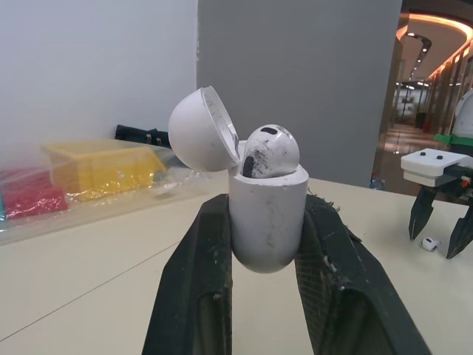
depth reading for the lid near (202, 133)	0.071m
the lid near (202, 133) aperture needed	0.017m
